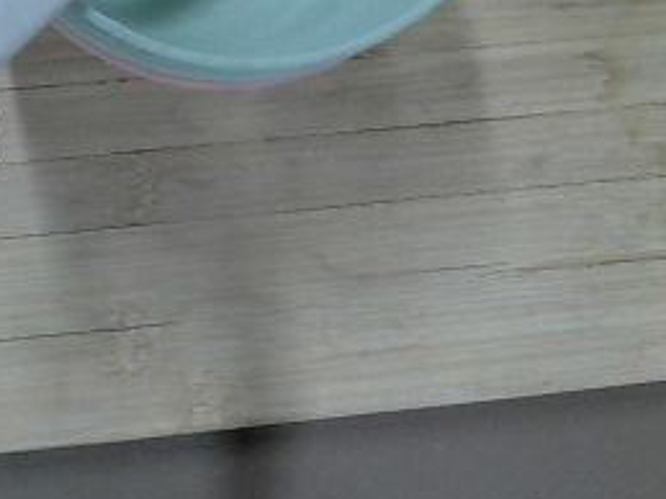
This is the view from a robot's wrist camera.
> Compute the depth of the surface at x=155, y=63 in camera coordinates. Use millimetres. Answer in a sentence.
The surface at x=155, y=63 sits 268 millimeters from the camera.
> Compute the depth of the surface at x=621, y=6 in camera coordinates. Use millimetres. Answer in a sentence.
The surface at x=621, y=6 sits 387 millimeters from the camera.
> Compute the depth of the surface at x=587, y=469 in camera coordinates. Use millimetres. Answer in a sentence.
The surface at x=587, y=469 sits 389 millimeters from the camera.
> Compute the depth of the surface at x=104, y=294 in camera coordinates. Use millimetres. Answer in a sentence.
The surface at x=104, y=294 sits 354 millimeters from the camera.
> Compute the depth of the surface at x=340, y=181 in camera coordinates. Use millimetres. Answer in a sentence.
The surface at x=340, y=181 sits 368 millimeters from the camera.
